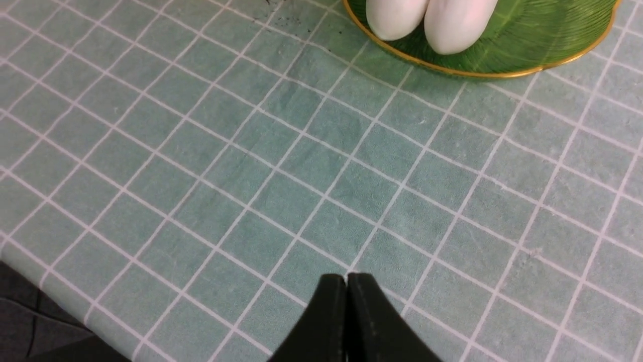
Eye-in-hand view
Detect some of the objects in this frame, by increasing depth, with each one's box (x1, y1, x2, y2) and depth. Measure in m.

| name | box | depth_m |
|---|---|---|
| white egg | [424, 0, 498, 55] | 0.387 |
| green plate | [343, 0, 620, 78] | 0.427 |

